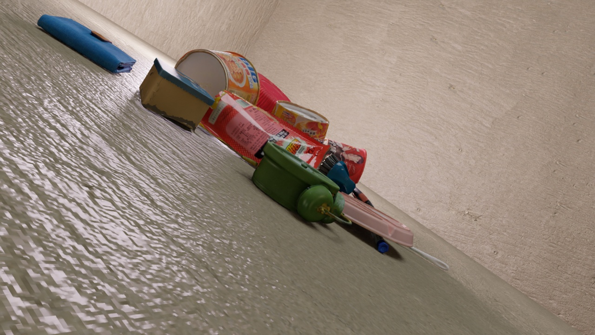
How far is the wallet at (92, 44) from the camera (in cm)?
71.0
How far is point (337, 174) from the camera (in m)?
0.853
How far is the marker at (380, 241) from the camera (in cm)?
72.9
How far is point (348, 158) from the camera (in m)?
1.054
